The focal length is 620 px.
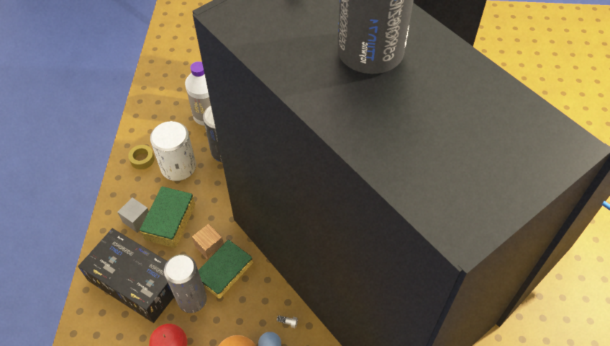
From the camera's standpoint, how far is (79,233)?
224.0cm

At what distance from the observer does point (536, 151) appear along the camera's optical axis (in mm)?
667

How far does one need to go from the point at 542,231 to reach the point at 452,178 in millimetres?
157

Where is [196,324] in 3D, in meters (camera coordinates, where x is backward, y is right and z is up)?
(-1.105, -0.193, -0.268)

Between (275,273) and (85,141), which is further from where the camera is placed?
(85,141)

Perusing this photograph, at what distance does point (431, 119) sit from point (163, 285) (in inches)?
23.77

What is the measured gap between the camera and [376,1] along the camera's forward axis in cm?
63.7

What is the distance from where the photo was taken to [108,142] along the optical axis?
247.3 cm

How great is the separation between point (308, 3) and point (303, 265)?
1.378ft

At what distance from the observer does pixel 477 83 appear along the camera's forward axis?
0.724 metres

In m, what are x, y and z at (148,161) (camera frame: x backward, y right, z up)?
(-1.286, -0.324, 0.023)

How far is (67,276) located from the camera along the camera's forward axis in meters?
2.146

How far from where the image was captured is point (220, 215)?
4.036ft

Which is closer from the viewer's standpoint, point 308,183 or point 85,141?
point 308,183

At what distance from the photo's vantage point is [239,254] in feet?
3.785

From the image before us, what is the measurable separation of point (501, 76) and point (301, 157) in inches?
10.06

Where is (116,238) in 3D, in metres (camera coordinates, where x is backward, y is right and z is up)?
(-1.133, -0.345, -0.119)

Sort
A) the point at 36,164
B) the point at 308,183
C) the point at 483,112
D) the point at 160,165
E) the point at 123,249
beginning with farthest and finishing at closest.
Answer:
1. the point at 36,164
2. the point at 160,165
3. the point at 123,249
4. the point at 308,183
5. the point at 483,112

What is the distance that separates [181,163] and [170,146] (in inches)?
2.16

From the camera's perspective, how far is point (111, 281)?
1085 millimetres

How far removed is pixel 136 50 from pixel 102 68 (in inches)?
6.78

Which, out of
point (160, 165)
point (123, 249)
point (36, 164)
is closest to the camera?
point (123, 249)
